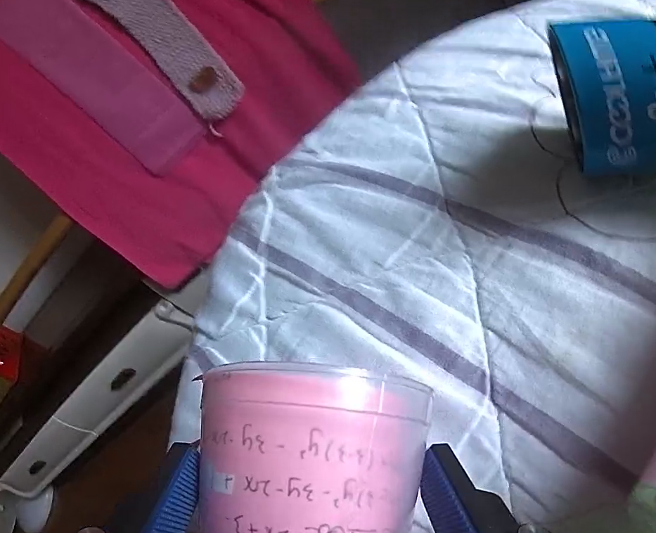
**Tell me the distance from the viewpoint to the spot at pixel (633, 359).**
Around 11.4 cm.

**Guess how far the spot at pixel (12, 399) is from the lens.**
Around 110.7 cm.

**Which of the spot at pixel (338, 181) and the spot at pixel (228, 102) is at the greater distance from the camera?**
The spot at pixel (228, 102).

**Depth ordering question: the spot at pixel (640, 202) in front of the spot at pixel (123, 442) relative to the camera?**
Yep.

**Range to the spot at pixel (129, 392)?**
Around 118.4 cm.

